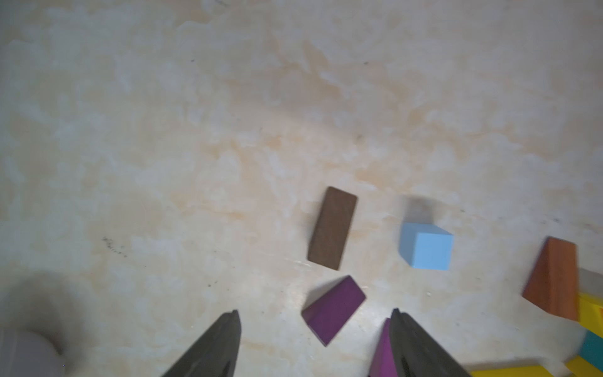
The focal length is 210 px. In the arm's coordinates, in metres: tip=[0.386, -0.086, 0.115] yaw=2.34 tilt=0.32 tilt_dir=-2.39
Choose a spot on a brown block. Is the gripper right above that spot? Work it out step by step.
Brown block: at (329, 236)
Spot straight below the gripper: (308, 244)
Gap right in the picture ≈ 0.019 m
Gap up in the picture ≈ 0.007 m
Picture right, in the arm's axes = (cos(yaw), sin(yaw)) = (cos(2.34), sin(2.34)) = (-0.696, 0.718)
Picture up, in the arm's axes = (-sin(yaw), cos(yaw)) = (-0.718, -0.696)
Move = gap right × picture right + gap up × picture up = 0.019 × (-0.696, 0.718) + 0.007 × (-0.718, -0.696) = (-0.018, 0.009) m
New position = tip + move = (0.386, -0.086) + (-0.018, 0.009) = (0.368, -0.077) m
Distance to move = √((-0.018)² + 0.009²) = 0.02012 m
Lined up (within 0.02 m)? 0.02012 ≥ 0.02, so no
